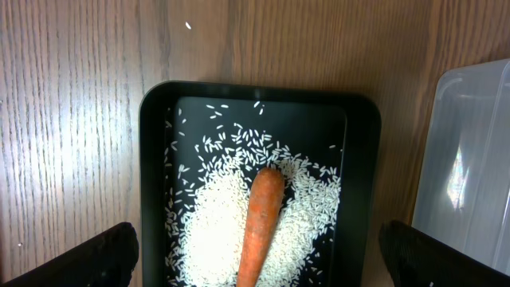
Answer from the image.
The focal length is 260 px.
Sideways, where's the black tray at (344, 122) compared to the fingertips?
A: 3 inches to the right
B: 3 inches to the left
A: 3 inches to the right
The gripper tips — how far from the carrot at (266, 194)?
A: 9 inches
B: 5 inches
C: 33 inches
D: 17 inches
B: 5 inches
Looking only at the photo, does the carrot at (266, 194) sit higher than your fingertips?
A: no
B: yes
B: yes
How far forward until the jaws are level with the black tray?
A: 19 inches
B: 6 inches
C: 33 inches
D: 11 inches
B: 6 inches
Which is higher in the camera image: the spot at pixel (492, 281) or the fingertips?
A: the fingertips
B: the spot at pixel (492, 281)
A: the fingertips
